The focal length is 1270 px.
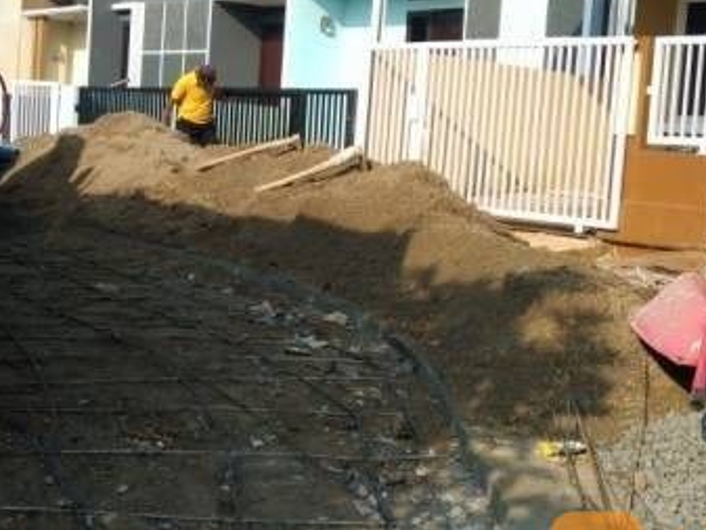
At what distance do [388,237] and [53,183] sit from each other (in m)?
6.53

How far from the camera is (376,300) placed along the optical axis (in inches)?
336

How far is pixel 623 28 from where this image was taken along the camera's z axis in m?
10.8

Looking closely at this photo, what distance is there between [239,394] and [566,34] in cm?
1030

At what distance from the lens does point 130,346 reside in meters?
6.92

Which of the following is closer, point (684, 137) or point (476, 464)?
point (476, 464)

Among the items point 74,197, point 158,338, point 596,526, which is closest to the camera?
point 596,526

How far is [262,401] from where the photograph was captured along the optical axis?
6.23 metres

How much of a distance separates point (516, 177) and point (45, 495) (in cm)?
721

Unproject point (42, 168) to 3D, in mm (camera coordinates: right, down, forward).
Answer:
(-3775, -1174, 15478)

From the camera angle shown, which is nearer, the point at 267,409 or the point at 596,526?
the point at 596,526

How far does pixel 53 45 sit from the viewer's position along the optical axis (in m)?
28.5

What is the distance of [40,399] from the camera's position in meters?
5.80

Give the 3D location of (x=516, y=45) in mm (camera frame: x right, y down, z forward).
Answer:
(1465, -1972, 11355)

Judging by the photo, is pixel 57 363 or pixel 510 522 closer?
pixel 510 522

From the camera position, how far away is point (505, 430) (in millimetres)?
6174

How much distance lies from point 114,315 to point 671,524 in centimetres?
386

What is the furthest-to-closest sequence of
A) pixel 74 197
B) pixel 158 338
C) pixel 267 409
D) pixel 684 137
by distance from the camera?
pixel 74 197 > pixel 684 137 > pixel 158 338 > pixel 267 409

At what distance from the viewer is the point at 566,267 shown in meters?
7.87

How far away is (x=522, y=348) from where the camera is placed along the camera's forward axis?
688 centimetres

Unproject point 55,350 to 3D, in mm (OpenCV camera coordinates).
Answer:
(-1556, 448, 6683)

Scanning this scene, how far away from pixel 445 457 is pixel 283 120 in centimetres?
1038

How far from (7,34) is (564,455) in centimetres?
2530
